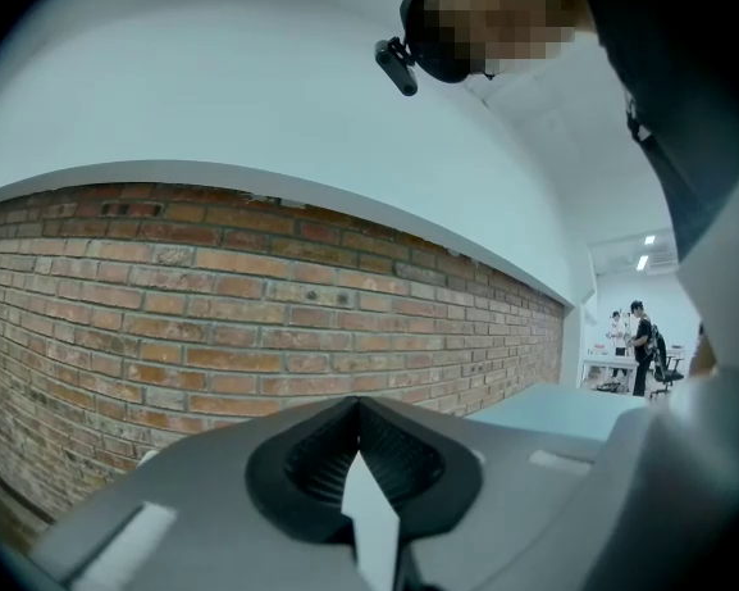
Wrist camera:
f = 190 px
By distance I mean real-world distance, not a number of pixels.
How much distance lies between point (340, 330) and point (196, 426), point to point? ~447 millimeters
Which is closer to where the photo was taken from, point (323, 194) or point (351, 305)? point (323, 194)
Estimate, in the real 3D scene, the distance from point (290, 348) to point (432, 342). ~460 millimeters
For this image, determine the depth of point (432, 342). ~640 millimeters
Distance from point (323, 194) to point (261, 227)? ~177 millimeters
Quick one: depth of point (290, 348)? ~436 millimeters
